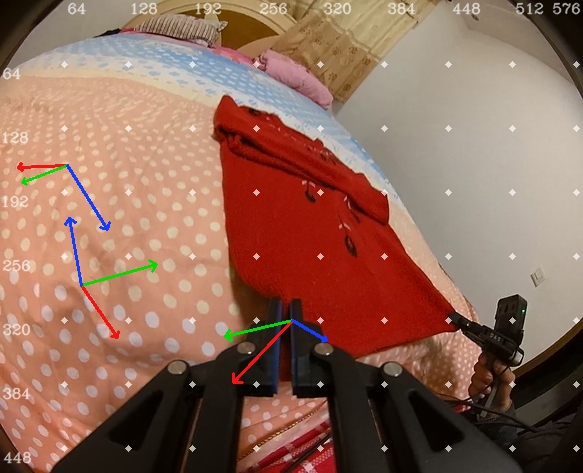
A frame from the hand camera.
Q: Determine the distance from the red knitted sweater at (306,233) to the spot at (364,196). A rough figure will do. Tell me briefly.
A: ~22 centimeters
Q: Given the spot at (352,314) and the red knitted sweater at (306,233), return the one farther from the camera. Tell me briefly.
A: Farther: the red knitted sweater at (306,233)
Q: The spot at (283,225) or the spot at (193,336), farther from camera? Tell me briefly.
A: the spot at (283,225)
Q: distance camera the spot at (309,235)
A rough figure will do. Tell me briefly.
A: Around 25 centimeters.
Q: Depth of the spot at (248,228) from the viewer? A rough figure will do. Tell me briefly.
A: Looks like 20 centimeters.
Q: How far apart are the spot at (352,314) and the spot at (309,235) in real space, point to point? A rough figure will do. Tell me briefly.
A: 10 centimeters
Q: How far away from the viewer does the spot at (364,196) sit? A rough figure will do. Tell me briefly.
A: About 41 centimeters.
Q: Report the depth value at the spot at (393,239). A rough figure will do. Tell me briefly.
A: The camera is 40 centimeters from the spot at (393,239).
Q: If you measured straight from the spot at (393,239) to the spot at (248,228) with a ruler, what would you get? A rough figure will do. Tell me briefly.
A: Roughly 32 centimeters.
